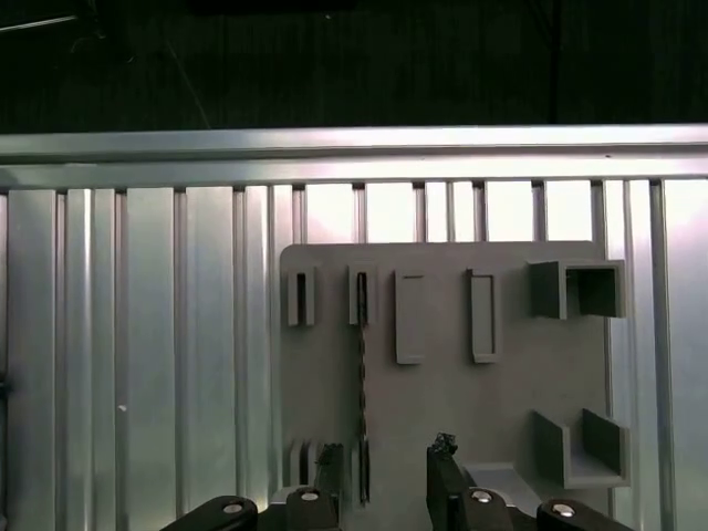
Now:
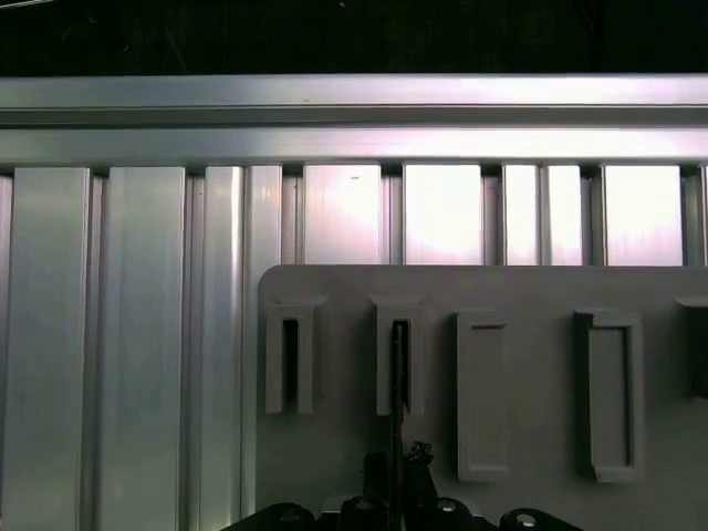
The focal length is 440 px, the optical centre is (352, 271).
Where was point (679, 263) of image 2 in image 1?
[530, 239]
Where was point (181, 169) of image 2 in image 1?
[230, 188]
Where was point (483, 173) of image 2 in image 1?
[415, 186]
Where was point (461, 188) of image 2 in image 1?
[401, 196]
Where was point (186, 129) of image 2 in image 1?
[232, 163]
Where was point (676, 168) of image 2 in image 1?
[529, 182]
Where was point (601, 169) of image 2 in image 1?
[484, 184]
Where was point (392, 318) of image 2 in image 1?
[357, 271]
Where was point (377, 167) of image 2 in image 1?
[350, 185]
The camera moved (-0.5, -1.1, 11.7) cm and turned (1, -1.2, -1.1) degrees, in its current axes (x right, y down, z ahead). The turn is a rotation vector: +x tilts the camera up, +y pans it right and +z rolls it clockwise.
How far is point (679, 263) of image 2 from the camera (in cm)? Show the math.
Match in image 1: (530, 239)
Lens distortion: small
Without the rotation = (530, 239) rotated by (-1, 1.2, 1.1) degrees = (541, 250)
Parallax in x = 541 − 679 = -138 px
Pixels from centre = 541 − 352 = 189 px
Depth = (focal length × move right − pixels from centre × move ahead) / parallax = (440 × (-0.5) − 189 × 11.7) / (-138) = (-220 − 2211.3) / (-138) = -2431.3 / (-138) = 17.6 cm
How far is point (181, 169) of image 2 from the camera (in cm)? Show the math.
Match in image 1: (230, 188)
Lens distortion: small
Without the rotation = (230, 188) rotated by (-1, 1.2, 1.1) degrees = (242, 194)
Parallax in x = 242 − 181 = 61 px
Pixels from centre = 242 − 352 = -110 px
Depth = (focal length × move right − pixels from centre × move ahead) / parallax = (440 × (-0.5) − (-110) × 11.7) / 61 = (-220 − (-1287)) / 61 = 1067 / 61 = 17.5 cm
